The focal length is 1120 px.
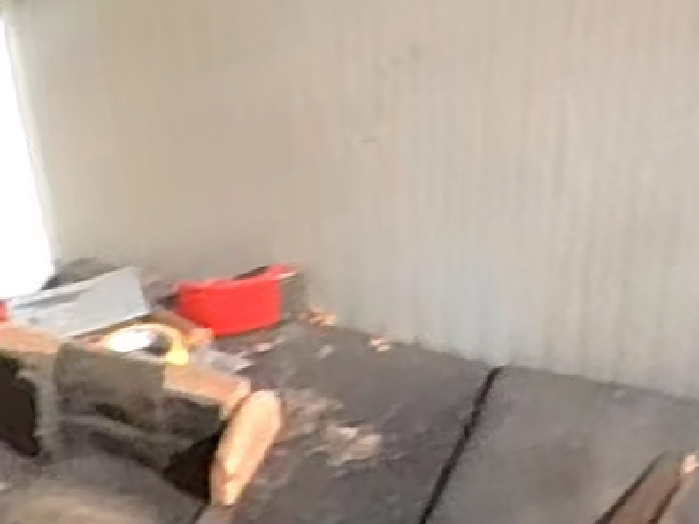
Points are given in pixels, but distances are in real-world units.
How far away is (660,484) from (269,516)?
1.245 ft

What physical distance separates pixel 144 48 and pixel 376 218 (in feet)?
1.118

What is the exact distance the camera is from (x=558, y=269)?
1240 millimetres

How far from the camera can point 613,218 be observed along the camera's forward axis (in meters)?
1.178

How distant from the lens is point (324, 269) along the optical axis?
136.4cm

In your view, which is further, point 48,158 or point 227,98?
point 48,158

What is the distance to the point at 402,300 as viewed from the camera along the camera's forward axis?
1.346m

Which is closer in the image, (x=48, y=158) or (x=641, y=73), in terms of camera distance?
(x=641, y=73)

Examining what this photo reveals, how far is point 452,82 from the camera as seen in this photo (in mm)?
1155

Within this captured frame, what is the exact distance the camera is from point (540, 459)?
1.083 meters

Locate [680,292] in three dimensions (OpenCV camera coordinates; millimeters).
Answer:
(352, 33, 1185)

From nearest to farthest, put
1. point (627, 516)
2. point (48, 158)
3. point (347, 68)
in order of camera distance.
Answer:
point (627, 516), point (347, 68), point (48, 158)

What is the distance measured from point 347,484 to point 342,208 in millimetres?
348

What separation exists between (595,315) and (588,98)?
0.265 metres

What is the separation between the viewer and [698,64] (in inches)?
41.63

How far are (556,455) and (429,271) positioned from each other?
0.302m

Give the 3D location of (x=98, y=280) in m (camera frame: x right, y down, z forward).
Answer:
(-0.316, 0.023, 1.423)

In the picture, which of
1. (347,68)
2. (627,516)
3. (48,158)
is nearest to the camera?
(627,516)

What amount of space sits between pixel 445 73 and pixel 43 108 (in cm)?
54.2

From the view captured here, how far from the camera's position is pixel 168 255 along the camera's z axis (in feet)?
4.741

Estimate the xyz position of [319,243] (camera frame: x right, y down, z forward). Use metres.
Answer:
(-0.036, -0.022, 1.348)

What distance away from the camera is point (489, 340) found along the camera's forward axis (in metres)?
1.343
